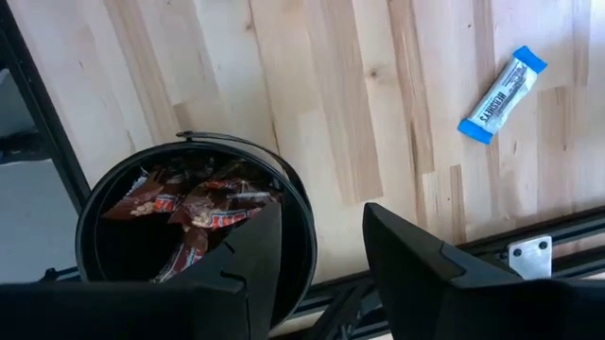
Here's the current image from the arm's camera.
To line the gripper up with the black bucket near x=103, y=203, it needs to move 13.1 cm to the left.
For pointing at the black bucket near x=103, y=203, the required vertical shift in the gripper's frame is down.
